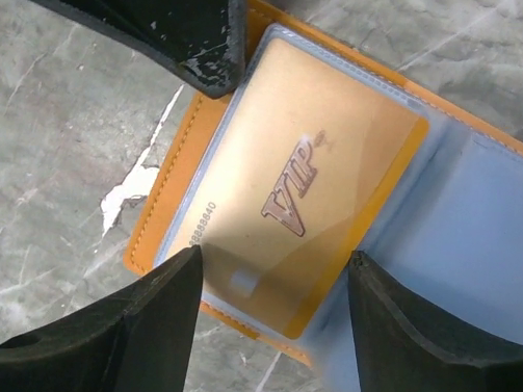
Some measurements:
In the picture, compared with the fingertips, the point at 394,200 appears higher.
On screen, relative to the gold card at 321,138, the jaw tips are lower.
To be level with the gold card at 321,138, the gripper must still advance 2.2cm.
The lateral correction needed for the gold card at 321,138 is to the right.
